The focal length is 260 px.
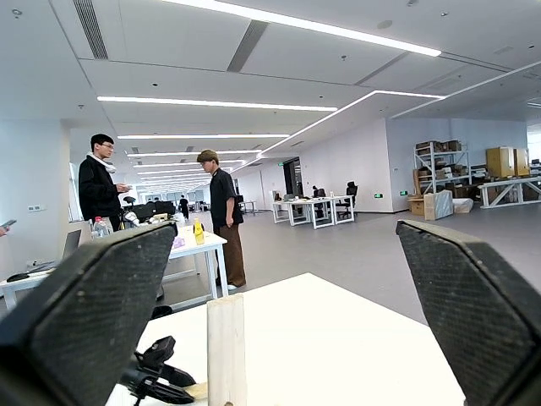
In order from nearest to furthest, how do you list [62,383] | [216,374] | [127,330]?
[62,383] < [127,330] < [216,374]

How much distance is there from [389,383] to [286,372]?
0.181 meters

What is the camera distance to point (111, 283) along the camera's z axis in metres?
0.064

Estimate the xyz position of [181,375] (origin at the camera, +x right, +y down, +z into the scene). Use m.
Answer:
(-0.166, 0.268, 0.429)

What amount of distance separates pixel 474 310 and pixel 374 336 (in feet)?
1.874

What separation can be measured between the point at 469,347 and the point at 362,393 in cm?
43.9

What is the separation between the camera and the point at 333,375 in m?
0.461

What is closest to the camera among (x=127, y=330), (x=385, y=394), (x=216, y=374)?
(x=127, y=330)

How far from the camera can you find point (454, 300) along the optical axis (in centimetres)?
6.9

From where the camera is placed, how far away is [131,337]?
75 millimetres

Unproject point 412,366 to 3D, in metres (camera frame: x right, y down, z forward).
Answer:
(0.230, 0.267, 0.452)

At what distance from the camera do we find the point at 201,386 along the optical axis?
1.480 feet

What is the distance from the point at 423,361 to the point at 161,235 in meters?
0.542

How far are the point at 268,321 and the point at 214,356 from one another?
1.351 ft

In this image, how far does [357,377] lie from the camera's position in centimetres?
45.0

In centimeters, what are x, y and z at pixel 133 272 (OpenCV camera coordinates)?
(-4.2, 1.6, 7.2)

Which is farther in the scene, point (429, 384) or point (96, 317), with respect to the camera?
point (429, 384)

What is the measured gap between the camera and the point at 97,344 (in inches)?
2.37

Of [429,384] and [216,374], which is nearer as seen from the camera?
[216,374]

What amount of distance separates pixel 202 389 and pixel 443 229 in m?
0.503

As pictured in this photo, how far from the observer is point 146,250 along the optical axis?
0.257 ft

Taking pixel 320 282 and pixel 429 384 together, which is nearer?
pixel 429 384

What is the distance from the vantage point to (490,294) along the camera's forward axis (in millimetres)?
58
